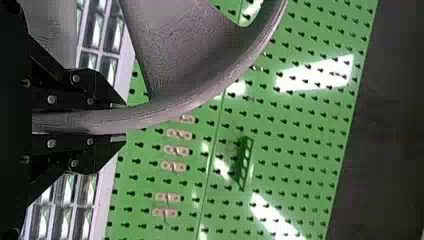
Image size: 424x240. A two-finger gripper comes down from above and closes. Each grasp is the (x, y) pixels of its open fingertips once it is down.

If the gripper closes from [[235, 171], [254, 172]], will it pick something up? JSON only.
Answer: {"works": true}

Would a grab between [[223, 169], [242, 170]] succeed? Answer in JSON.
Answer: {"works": false, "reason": "finger_hits_object"}

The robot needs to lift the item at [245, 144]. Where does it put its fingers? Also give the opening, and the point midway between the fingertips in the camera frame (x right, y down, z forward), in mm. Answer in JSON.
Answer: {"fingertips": [[235, 163], [257, 159]], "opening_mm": 73, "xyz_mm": [105, 123, 677]}

